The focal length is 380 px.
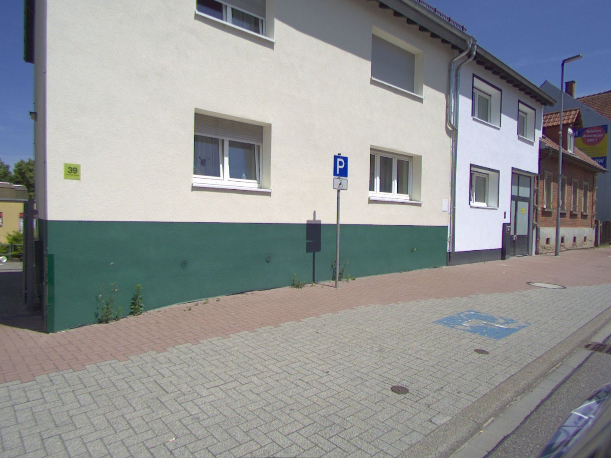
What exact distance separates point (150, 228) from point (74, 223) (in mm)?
1054

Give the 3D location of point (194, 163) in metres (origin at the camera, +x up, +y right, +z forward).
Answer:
(1.05, -1.86, 6.20)

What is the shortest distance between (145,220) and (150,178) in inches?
25.2

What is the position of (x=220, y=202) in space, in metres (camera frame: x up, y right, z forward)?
(0.46, -1.49, 6.58)

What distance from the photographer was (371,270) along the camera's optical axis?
927 cm

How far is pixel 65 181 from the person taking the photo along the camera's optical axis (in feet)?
16.3

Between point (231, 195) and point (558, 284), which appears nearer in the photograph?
point (231, 195)

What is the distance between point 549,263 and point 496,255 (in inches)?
61.7

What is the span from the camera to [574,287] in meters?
8.87

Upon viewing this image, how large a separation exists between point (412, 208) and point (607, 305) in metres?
4.42

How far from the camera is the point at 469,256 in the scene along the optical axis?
12473mm

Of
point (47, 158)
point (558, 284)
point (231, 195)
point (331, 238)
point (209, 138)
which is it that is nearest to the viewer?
point (47, 158)

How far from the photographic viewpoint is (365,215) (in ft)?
29.9

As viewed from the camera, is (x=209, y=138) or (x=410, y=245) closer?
(x=209, y=138)

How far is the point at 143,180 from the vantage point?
5.68m

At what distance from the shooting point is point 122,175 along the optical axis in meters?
5.49

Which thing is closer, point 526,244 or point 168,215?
point 168,215

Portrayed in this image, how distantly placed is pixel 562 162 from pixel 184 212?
17.1 metres

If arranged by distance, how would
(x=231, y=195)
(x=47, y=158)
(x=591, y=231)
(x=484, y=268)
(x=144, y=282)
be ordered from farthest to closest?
1. (x=591, y=231)
2. (x=484, y=268)
3. (x=231, y=195)
4. (x=144, y=282)
5. (x=47, y=158)

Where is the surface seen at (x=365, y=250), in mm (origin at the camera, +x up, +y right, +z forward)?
(-486, 1408, 9108)

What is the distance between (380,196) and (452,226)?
349 centimetres

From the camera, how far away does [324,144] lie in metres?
8.15

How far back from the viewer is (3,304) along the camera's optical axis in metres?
8.01
